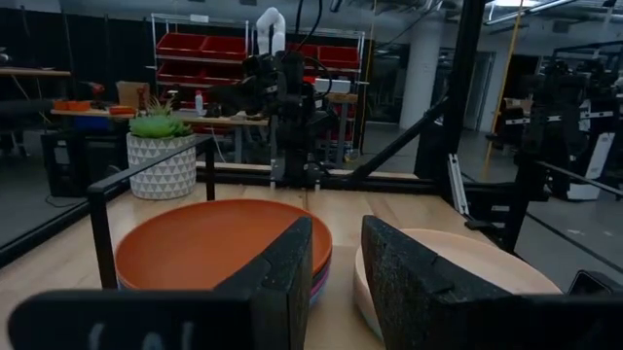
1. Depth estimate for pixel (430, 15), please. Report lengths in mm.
4536 mm
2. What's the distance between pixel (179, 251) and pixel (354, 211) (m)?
0.420 m
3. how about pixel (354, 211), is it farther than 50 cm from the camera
Yes
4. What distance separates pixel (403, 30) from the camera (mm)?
4530 mm
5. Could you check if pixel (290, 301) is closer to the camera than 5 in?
Yes
